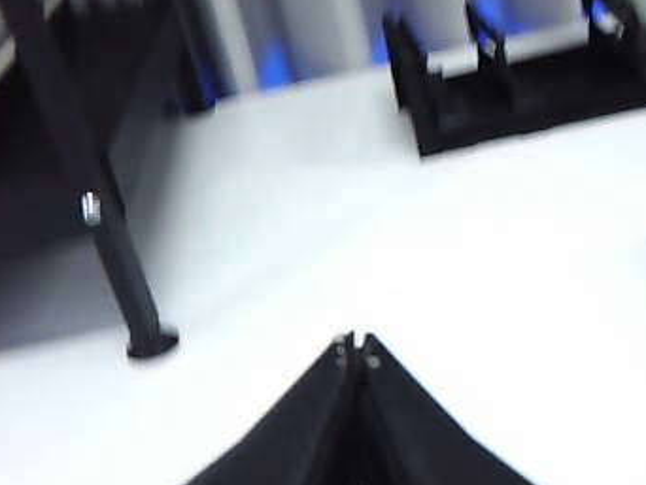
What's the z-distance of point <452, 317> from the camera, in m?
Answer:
0.433 metres
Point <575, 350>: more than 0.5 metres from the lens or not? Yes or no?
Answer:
no
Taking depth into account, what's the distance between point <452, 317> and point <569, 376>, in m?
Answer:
0.073 metres
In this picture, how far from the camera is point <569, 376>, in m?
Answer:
0.379 metres
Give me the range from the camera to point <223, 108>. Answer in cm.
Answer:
78.5 centimetres
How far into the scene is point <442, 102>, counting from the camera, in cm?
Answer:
62.5 centimetres
